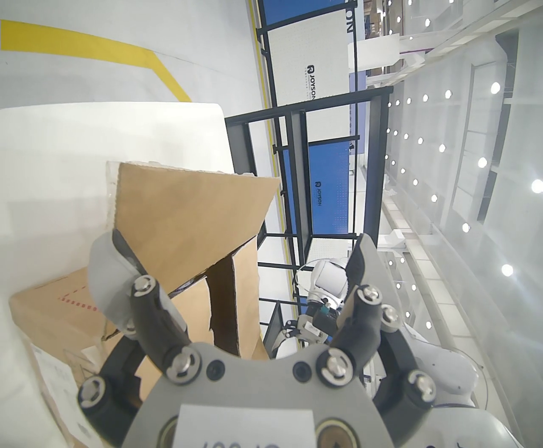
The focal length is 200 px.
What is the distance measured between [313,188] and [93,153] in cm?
297.6

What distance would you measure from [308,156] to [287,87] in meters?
1.902

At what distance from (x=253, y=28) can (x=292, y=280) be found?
11.648 feet

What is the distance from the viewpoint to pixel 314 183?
2981 millimetres

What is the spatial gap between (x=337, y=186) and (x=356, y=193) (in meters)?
0.363

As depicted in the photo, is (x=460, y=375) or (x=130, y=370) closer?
(x=130, y=370)

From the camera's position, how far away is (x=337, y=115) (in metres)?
2.468

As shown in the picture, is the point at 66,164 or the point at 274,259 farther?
the point at 274,259

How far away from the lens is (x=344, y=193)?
9.523 ft

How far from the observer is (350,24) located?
199.0cm

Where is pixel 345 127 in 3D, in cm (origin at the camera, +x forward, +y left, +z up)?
(250.3, -108.5, 126.0)

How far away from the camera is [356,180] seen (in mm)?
2796

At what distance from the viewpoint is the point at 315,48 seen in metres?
2.193

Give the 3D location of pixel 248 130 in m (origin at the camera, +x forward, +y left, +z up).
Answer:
(1.237, 0.068, 0.598)

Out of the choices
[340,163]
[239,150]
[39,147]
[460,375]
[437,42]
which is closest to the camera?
[39,147]

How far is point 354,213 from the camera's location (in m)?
3.086

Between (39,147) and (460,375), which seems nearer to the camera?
(39,147)

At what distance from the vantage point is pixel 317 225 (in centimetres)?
329.8

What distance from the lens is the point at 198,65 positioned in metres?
1.377

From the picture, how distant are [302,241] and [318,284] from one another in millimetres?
504

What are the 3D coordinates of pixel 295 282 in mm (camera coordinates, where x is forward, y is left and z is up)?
(3510, -615, -954)

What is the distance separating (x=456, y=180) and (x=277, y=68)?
515.8 cm

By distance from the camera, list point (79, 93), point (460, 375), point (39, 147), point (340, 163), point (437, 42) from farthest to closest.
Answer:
point (437, 42), point (340, 163), point (79, 93), point (460, 375), point (39, 147)
